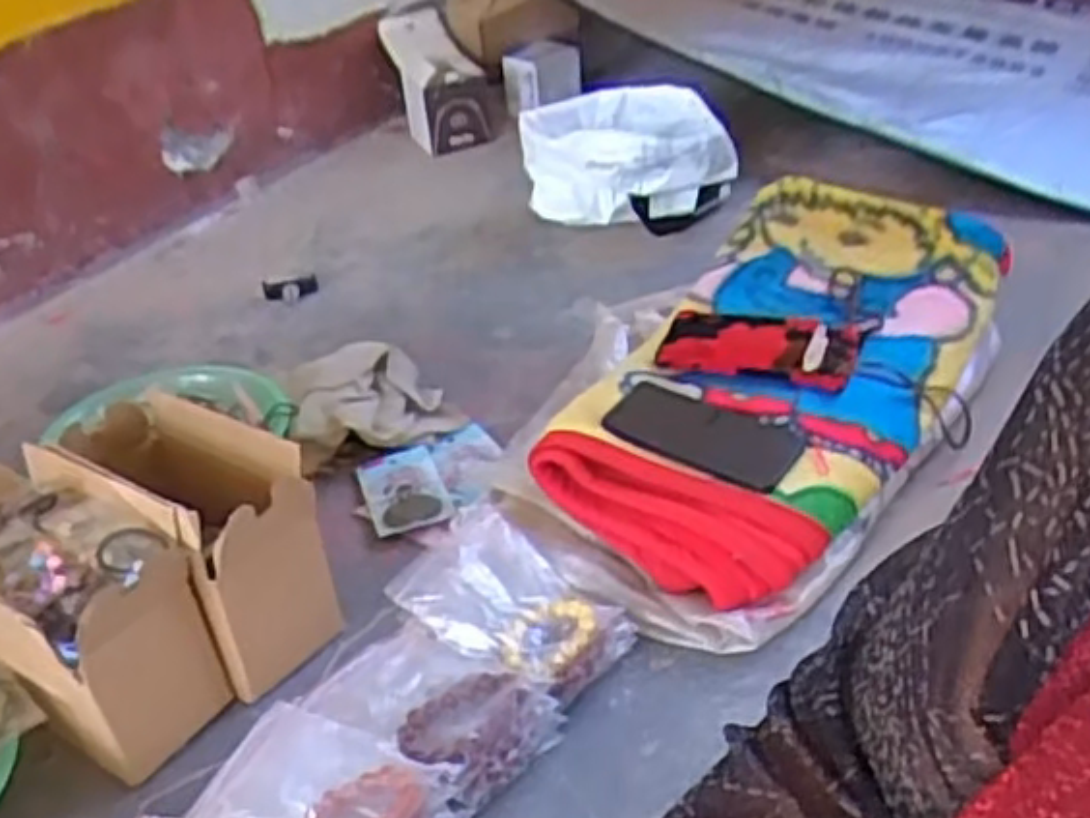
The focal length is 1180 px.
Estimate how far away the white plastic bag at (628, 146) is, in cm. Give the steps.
Opposite edges: (522, 167), (734, 142)
Actual size ~ 28.5 cm
Apparent size = sqrt((734 - 522)**2 + (167 - 142)**2) = 213 px
Depth = focal length * actual size / apparent size = 1180 * 28.5 / 213 = 157.9 cm
